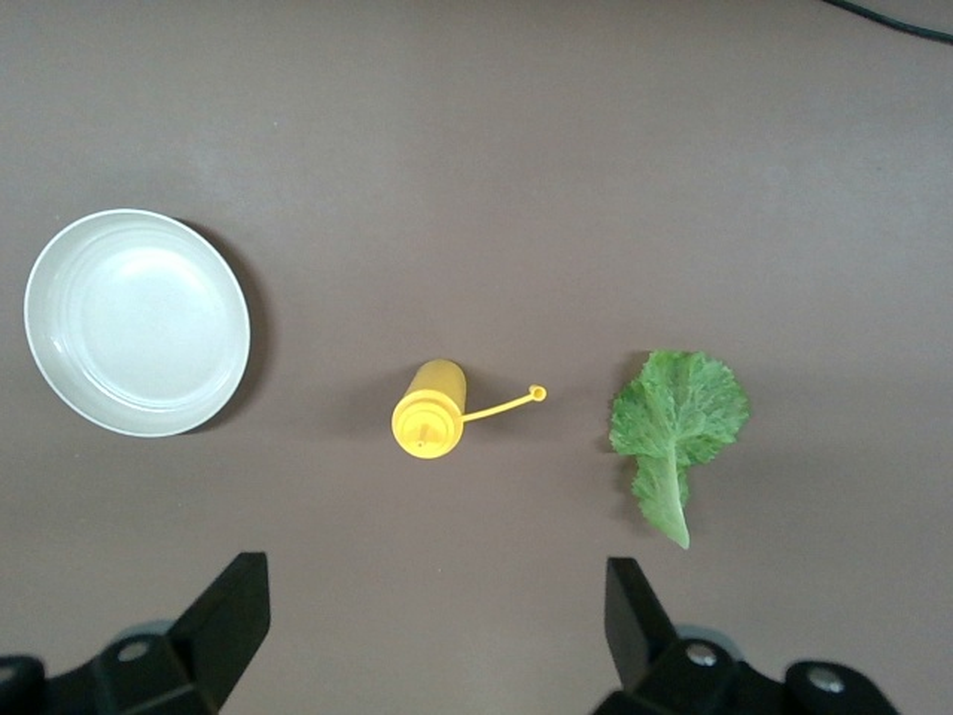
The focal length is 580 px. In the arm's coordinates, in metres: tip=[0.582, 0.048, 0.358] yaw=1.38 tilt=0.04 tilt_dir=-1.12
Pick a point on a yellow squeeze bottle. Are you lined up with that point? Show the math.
Yellow squeeze bottle: pixel (428, 417)
Going straight down, the gripper lands at: (478, 369)
Offset right in the picture ≈ -0.028 m
Offset up in the picture ≈ -0.007 m
Picture right, in the arm's axes = (cos(yaw), sin(yaw)) = (cos(1.38), sin(1.38)) = (0.190, 0.982)
Picture up, in the arm's axes = (-sin(yaw), cos(yaw)) = (-0.982, 0.190)
Move = offset right · picture right + offset up · picture up = -0.028 · (0.190, 0.982) + (-0.007) · (-0.982, 0.190) = (0.002, -0.029) m
New position = tip + move = (0.582, 0.048) + (0.002, -0.029) = (0.584, 0.019) m
Length of the move = √(0.002² + (-0.029)²) = 0.029 m
Lined up (within 0.02 m)? 0.029 ≥ 0.02, so no
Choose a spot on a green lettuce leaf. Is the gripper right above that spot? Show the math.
Green lettuce leaf: pixel (682, 408)
Going straight down, the gripper lands at: (478, 369)
Offset right in the picture ≈ 0.178 m
Offset up in the picture ≈ -0.033 m
Picture right, in the arm's axes = (cos(yaw), sin(yaw)) = (cos(1.38), sin(1.38)) = (0.190, 0.982)
Picture up, in the arm's axes = (-sin(yaw), cos(yaw)) = (-0.982, 0.190)
Move = offset right · picture right + offset up · picture up = 0.178 · (0.190, 0.982) + (-0.033) · (-0.982, 0.190) = (0.066, 0.169) m
New position = tip + move = (0.582, 0.048) + (0.066, 0.169) = (0.648, 0.217) m
Length of the move = √(0.066² + 0.169²) = 0.181 m
Lined up (within 0.02 m)? 0.181 ≥ 0.02, so no
